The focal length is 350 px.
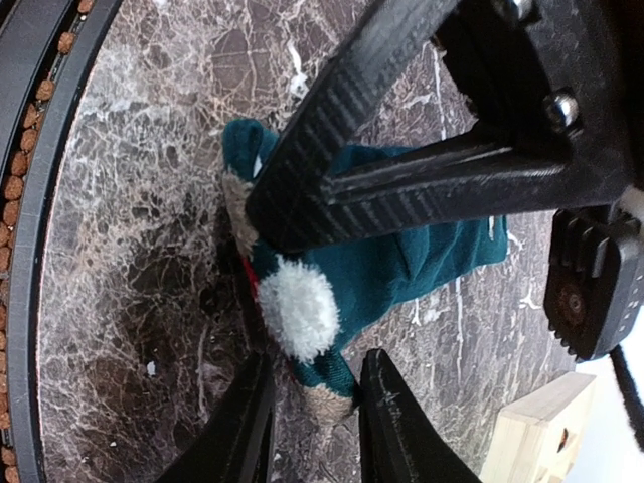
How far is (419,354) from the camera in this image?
0.188 m

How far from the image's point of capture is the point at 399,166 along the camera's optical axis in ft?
0.238

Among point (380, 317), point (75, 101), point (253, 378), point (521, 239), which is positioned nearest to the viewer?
point (253, 378)

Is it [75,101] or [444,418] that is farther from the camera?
[444,418]

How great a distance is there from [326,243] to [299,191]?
0.040 feet

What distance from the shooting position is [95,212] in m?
0.097

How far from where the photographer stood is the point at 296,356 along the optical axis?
70mm

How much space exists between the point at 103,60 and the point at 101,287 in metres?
0.080

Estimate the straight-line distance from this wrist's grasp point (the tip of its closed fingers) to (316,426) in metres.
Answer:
0.086

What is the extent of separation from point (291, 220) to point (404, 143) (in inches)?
5.42

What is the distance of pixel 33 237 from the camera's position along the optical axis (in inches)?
3.36

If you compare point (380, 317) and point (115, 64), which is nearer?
point (115, 64)

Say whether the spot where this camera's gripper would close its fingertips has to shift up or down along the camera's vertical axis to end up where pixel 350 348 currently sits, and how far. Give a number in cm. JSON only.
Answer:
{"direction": "down", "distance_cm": 2.0}

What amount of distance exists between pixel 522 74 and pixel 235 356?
126 mm

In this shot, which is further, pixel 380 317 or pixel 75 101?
pixel 380 317

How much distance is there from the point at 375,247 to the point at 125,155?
0.112m

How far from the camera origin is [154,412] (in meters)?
0.106

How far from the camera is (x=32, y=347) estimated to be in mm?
83

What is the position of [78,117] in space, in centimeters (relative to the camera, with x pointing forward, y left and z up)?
(9.3, 7.9, 4.2)

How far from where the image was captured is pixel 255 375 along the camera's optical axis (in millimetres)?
65

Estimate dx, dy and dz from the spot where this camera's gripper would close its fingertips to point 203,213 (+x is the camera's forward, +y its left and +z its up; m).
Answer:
(0.039, 0.040, 0.040)

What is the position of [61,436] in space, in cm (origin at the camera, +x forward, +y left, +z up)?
(8.5, 8.7, -6.7)

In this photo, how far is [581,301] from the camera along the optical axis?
0.092 meters

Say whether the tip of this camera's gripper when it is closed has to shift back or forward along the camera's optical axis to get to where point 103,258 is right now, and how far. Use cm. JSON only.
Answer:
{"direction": "forward", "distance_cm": 1.8}

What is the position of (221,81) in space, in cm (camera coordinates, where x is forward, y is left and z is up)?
(12.3, 3.6, 6.4)

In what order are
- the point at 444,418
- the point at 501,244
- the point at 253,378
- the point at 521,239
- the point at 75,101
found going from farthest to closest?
1. the point at 521,239
2. the point at 501,244
3. the point at 444,418
4. the point at 75,101
5. the point at 253,378

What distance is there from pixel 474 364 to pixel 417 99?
7.54 inches
